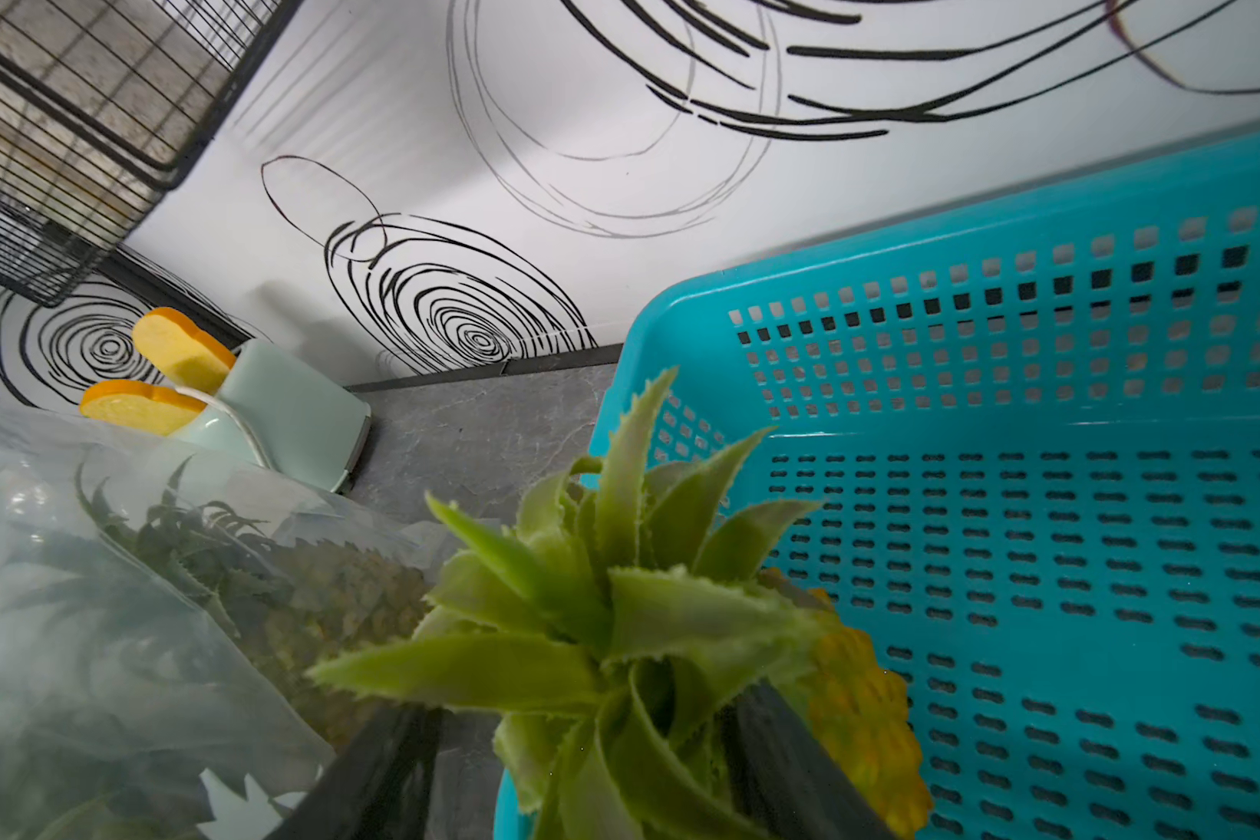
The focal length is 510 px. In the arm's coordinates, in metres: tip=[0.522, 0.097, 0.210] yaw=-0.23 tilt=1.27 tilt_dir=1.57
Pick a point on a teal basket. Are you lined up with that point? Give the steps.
Teal basket: at (1037, 373)
Going straight down, the gripper lands at: (584, 685)
Offset right in the picture ≈ 0.129 m
Offset up in the picture ≈ 0.135 m
Picture right, in the arm's axes = (cos(yaw), sin(yaw)) = (cos(-0.23), sin(-0.23)) = (0.974, -0.228)
Picture up, in the arm's axes = (-sin(yaw), cos(yaw)) = (0.228, 0.974)
Move = offset right · picture right + offset up · picture up = 0.129 · (0.974, -0.228) + 0.135 · (0.228, 0.974) = (0.156, 0.102) m
Target = tip + move = (0.522, 0.097) + (0.156, 0.102) = (0.678, 0.199) m
Length of the move = √(0.156² + 0.102²) = 0.186 m
Lined up (within 0.02 m)? 0.186 ≥ 0.02, so no
